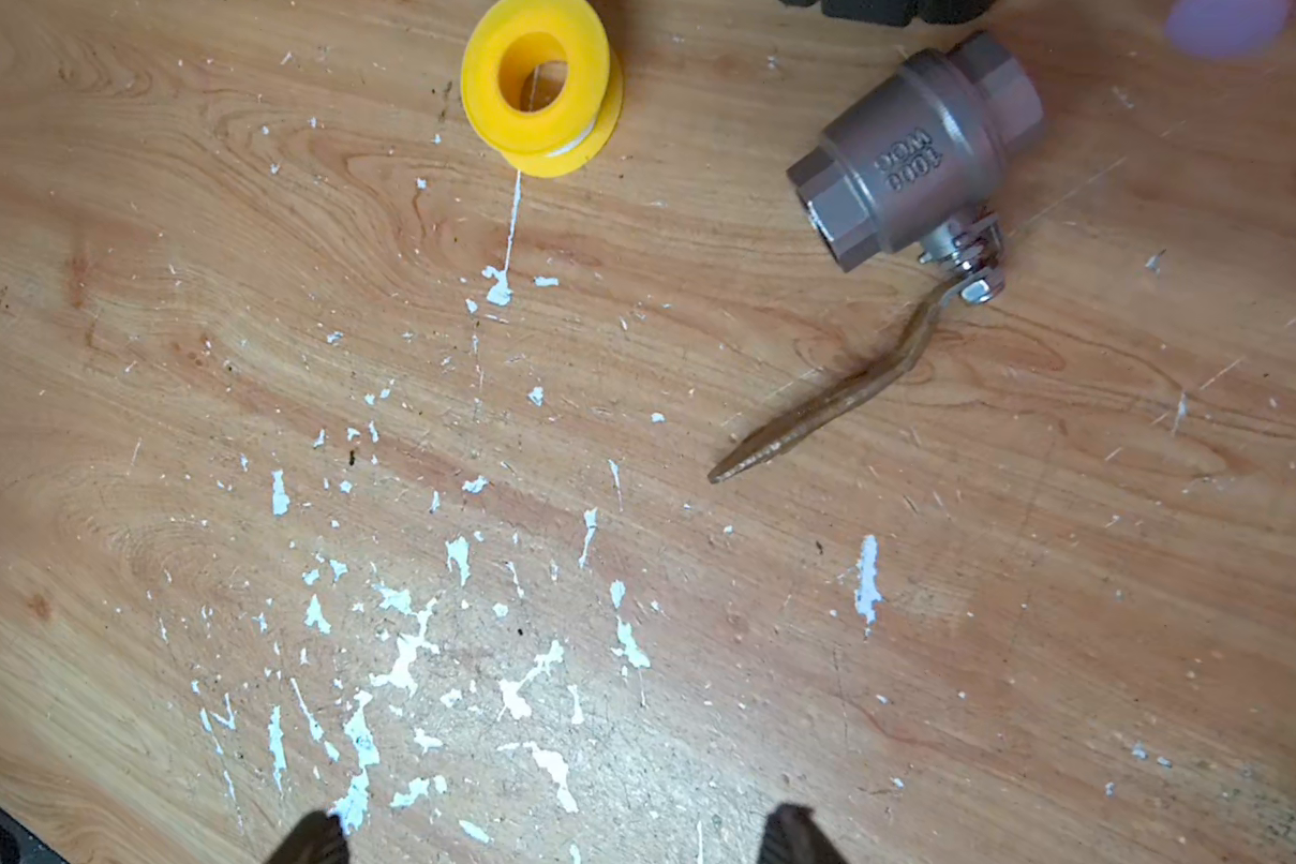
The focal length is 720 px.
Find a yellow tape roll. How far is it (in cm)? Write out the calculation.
Location: (537, 28)
Opposite edges: (465, 113), (611, 53)
Span in pixels = √((611 - 465)² + (113 - 53)²) = 158 px
Real span ≈ 5.8 cm
Depth = focal length × real span / span in pixels = 720 × 5.8 / 158 = 26.4 cm
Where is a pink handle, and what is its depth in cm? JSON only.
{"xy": [1231, 10], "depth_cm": 18.9}
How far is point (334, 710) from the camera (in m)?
0.33
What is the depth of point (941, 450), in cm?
24.5
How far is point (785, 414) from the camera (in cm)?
25.5
